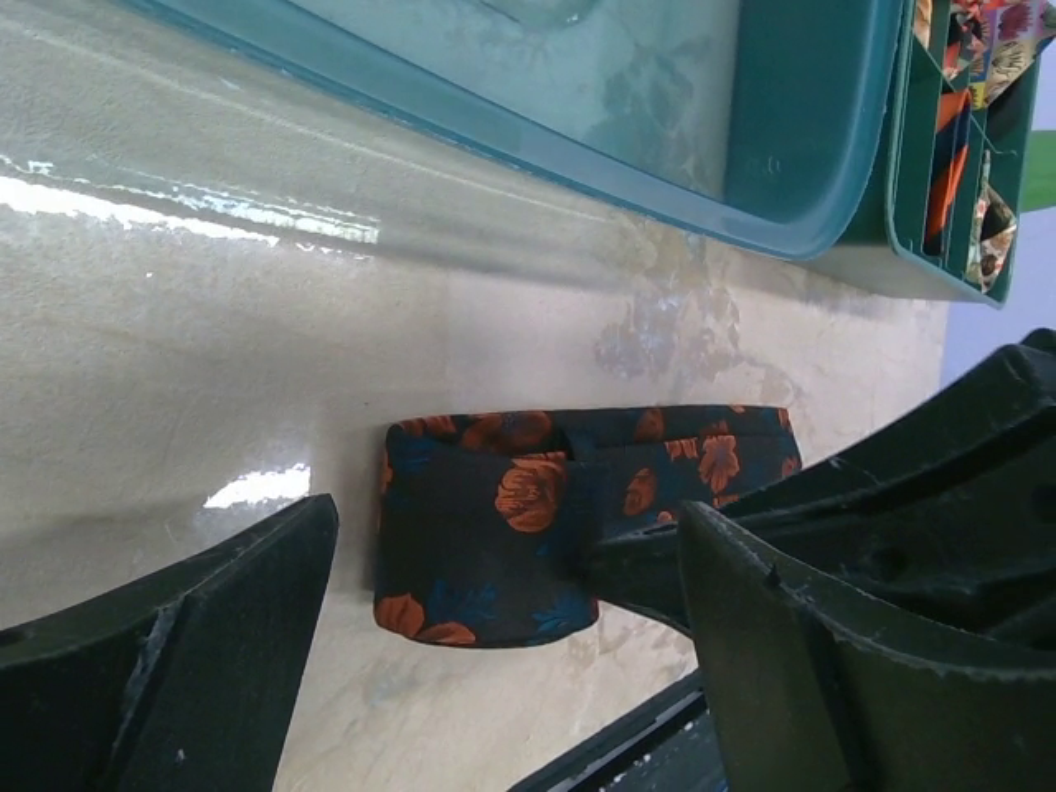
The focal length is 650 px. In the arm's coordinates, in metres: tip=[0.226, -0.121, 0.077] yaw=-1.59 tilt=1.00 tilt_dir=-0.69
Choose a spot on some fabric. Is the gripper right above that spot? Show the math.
Fabric: at (497, 502)
Going straight down, the gripper lands at: (397, 474)
Gap right in the picture ~ 0.019 m
Gap up in the picture ~ -0.008 m
Picture right, in the arm's axes = (cos(yaw), sin(yaw)) = (cos(-1.59), sin(-1.59)) = (-0.019, -1.000)
Picture up, in the arm's axes = (-sin(yaw), cos(yaw)) = (1.000, -0.019)
Move = gap right * picture right + gap up * picture up = 0.019 * (-0.019, -1.000) + (-0.008) * (1.000, -0.019) = (-0.008, -0.019) m
Target = tip + move = (0.226, -0.121) + (-0.008, -0.019) = (0.218, -0.140) m
Length of the move = sqrt((-0.008)**2 + (-0.019)**2) = 0.021 m
Lined up (within 0.02 m)? 0.021 >= 0.02, so no
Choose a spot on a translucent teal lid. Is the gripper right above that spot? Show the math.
Translucent teal lid: at (720, 119)
Going straight down, the gripper lands at: (397, 474)
Gap right in the picture ~ 0.207 m
Gap up in the picture ~ 0.145 m
Picture right, in the arm's axes = (cos(yaw), sin(yaw)) = (cos(-1.59), sin(-1.59)) = (-0.019, -1.000)
Picture up, in the arm's axes = (-sin(yaw), cos(yaw)) = (1.000, -0.019)
Move = gap right * picture right + gap up * picture up = 0.207 * (-0.019, -1.000) + 0.145 * (1.000, -0.019) = (0.141, -0.210) m
Target = tip + move = (0.226, -0.121) + (0.141, -0.210) = (0.367, -0.331) m
Length of the move = sqrt(0.141**2 + (-0.210)**2) = 0.253 m
Lined up (within 0.02 m)? 0.253 >= 0.02, so no
